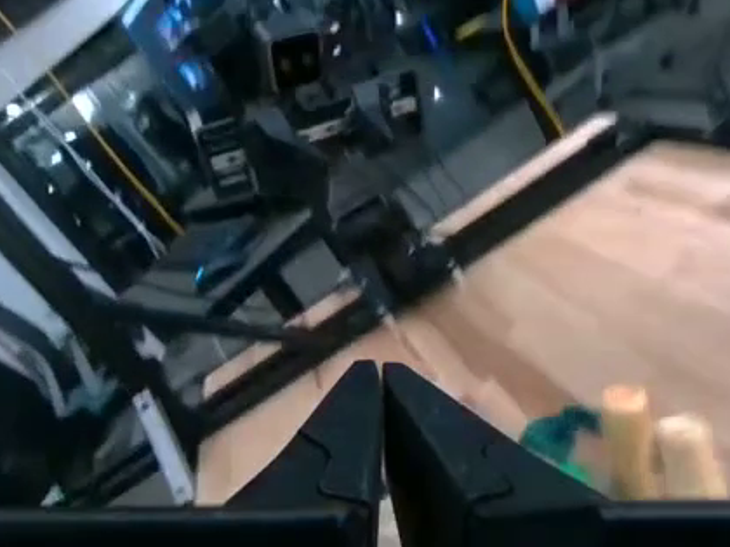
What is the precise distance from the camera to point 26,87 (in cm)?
348.4

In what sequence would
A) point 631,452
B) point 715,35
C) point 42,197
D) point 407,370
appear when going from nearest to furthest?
point 407,370, point 631,452, point 715,35, point 42,197

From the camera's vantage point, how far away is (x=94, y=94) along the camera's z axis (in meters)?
3.54

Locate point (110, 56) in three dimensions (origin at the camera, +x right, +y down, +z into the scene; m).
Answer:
(-1.604, -1.365, 3.457)

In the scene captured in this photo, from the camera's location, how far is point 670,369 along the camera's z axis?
1.480ft

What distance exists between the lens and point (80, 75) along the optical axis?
11.455 feet

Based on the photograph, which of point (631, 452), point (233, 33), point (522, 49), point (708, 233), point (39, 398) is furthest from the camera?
point (39, 398)

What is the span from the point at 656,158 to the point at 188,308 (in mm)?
839

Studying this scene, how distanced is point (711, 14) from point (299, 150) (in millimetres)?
3847

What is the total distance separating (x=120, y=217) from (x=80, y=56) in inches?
41.75

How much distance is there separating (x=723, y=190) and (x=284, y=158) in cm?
46.9

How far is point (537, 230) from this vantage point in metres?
0.75

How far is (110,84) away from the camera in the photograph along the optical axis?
3.52 metres

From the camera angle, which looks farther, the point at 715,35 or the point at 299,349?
the point at 715,35

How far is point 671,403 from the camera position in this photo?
0.42 m

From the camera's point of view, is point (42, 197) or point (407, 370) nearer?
point (407, 370)

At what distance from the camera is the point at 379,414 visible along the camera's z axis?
8.1 cm

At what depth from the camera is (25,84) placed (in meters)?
3.47

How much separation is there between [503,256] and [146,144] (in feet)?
11.36

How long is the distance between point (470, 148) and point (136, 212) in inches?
91.13

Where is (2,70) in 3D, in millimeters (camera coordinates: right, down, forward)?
(-2300, -1289, 3435)

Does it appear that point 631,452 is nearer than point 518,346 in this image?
Yes

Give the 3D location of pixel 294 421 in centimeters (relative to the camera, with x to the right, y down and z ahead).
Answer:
(-8.7, 18.0, 67.8)
